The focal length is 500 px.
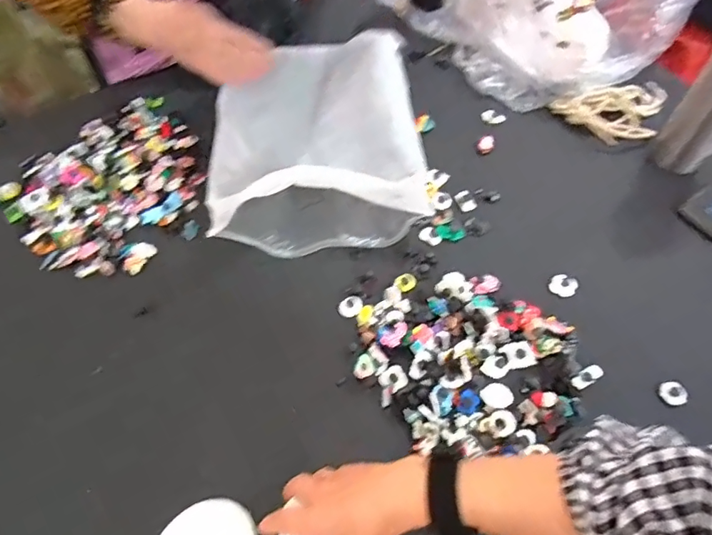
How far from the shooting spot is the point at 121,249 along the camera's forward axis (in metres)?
0.656

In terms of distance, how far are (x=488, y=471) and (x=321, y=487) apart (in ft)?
0.514

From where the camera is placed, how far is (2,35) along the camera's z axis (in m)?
0.978

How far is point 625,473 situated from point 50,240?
0.693m

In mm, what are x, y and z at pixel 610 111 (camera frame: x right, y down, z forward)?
(370, -227, 738)

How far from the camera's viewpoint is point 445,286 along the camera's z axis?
61.8 centimetres

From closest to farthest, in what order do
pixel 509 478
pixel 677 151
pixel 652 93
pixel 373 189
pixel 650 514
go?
pixel 650 514, pixel 509 478, pixel 373 189, pixel 677 151, pixel 652 93

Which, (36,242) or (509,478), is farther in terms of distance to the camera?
(36,242)

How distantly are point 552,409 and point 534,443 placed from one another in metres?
0.040

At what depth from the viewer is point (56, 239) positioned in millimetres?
652

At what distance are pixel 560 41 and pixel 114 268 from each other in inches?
27.33

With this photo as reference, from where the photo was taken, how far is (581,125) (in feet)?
2.369

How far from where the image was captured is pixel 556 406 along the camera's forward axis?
0.530 m

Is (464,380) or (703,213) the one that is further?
(703,213)

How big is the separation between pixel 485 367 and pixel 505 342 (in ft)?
0.133

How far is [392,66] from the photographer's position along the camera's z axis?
2.306ft

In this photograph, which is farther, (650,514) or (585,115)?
(585,115)

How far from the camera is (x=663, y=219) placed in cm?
65.8

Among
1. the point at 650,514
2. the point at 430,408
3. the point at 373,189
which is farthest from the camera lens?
the point at 373,189

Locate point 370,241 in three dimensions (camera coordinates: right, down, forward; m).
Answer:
(0.018, -0.034, 0.645)

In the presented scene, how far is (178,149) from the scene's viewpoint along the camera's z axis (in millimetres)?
722

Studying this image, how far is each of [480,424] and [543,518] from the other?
0.766 ft

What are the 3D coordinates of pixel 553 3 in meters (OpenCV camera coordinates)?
(0.284, -0.379, 0.726)
